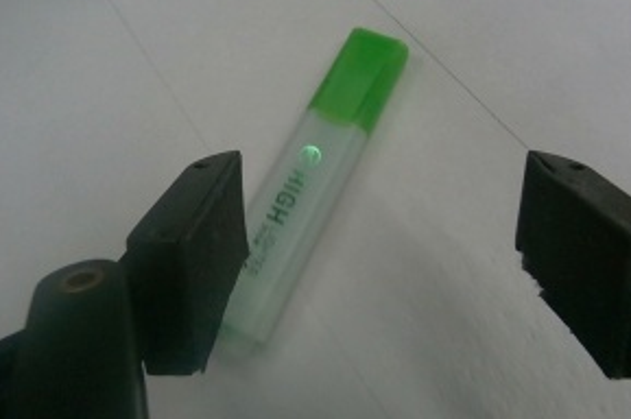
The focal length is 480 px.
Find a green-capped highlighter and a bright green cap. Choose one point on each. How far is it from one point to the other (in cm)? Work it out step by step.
Green-capped highlighter: at (291, 206), depth ≈ 15.0 cm
Bright green cap: at (354, 90), depth ≈ 16.5 cm
Gap in the image plane ≈ 4.4 cm
Depth gap = 16.5 - 15.0 = 1.5 cm
Total distance = sqrt(gap in the image plane^2 + depth gap^2) = sqrt(4.4^2 + 1.5^2) = 4.6 cm
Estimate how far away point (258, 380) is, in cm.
14.5
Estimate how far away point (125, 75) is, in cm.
19.6
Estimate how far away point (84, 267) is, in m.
0.068
